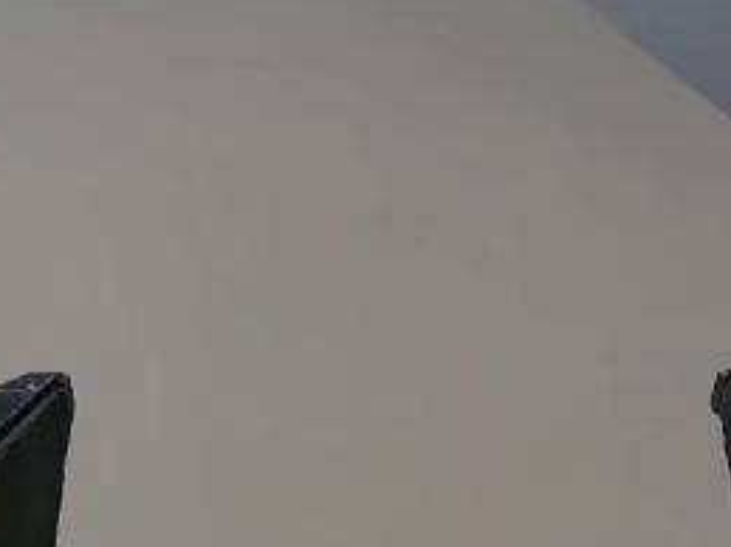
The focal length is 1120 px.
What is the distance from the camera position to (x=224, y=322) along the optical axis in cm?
33.3

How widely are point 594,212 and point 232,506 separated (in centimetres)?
22.8

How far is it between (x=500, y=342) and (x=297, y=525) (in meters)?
0.109

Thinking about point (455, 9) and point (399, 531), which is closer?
point (399, 531)

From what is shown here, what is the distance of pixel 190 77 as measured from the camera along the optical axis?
531mm

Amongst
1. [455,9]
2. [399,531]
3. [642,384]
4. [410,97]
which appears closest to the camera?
[399,531]

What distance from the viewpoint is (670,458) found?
0.963ft

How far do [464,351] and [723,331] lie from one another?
90 mm

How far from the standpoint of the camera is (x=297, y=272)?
36.6cm

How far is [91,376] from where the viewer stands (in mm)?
300

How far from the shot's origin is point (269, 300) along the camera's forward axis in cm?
34.8

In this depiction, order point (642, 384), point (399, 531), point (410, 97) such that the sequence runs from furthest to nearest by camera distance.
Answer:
point (410, 97) > point (642, 384) > point (399, 531)

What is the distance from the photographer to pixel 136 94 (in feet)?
1.655

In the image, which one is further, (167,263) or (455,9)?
(455,9)

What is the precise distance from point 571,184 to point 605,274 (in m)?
0.081

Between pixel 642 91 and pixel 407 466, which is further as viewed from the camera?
pixel 642 91

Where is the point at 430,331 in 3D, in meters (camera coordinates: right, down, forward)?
(0.019, 0.018, 0.339)

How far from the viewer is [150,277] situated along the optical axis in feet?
1.156

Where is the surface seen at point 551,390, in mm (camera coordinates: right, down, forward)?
(52, 33, 316)

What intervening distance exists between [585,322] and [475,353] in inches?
1.79

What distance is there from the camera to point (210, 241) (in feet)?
1.253

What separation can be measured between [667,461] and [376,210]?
0.535 feet

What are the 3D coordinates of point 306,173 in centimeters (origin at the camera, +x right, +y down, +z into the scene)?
(-2.4, -3.9, 44.2)
